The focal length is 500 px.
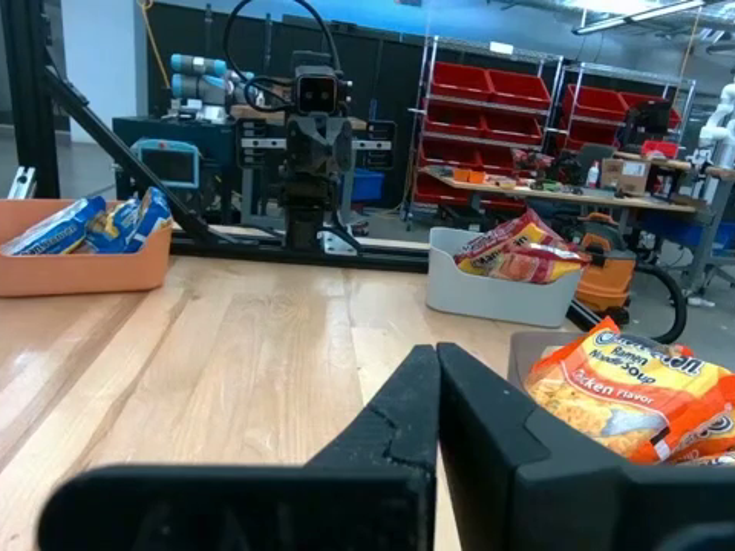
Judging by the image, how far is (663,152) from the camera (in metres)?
3.512

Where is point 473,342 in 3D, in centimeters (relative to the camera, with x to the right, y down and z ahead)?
(12.3, 7.7, 56.4)

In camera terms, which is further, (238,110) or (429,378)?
(238,110)

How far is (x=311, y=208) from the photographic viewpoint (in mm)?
736

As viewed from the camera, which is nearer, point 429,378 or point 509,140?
point 429,378

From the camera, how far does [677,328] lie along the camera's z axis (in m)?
2.770

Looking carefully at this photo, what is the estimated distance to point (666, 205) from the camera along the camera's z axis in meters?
3.218

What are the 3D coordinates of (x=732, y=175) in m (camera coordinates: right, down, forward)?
(2.285, -0.628, 2.997)

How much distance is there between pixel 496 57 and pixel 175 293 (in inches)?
182.23

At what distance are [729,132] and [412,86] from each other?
264.0 cm

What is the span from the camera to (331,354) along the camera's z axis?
19.67 inches

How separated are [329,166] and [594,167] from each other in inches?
134.00

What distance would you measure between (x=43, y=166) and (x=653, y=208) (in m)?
3.440

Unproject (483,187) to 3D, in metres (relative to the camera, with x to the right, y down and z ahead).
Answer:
(0.709, -0.538, 3.008)

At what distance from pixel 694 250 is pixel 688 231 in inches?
5.33

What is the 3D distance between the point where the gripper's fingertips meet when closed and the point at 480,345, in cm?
46.7

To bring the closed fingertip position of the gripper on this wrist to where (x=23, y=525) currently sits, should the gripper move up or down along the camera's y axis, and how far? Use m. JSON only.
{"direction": "down", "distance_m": 0.120}

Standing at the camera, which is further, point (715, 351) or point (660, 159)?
point (660, 159)

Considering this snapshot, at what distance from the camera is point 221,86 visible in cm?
265.9

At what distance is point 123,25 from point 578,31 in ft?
14.597

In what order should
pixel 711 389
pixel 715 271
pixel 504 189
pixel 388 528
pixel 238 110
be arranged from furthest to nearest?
pixel 715 271 > pixel 504 189 > pixel 238 110 > pixel 711 389 > pixel 388 528

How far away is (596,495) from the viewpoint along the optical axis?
39 mm

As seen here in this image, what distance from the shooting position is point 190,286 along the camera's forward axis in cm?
62.1

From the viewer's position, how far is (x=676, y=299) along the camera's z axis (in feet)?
9.787

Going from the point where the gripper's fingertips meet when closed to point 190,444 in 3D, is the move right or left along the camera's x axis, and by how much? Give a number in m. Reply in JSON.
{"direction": "left", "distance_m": 0.139}

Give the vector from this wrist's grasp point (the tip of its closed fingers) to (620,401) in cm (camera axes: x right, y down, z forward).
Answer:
(15.0, 6.2, 20.4)

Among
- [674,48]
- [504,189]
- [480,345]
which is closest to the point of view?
[480,345]
